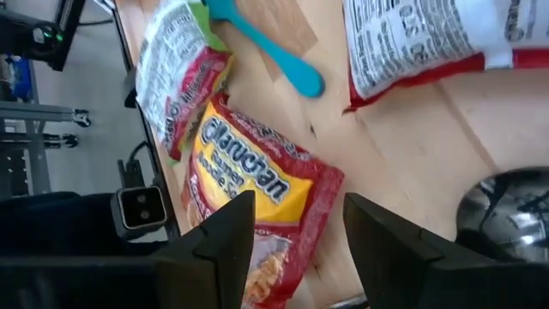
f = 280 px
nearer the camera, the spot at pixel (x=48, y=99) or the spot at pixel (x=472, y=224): the spot at pixel (x=472, y=224)
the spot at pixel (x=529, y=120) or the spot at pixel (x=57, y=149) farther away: the spot at pixel (x=57, y=149)
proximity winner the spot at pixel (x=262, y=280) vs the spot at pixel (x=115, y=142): the spot at pixel (x=262, y=280)
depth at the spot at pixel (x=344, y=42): 17.5 centimeters
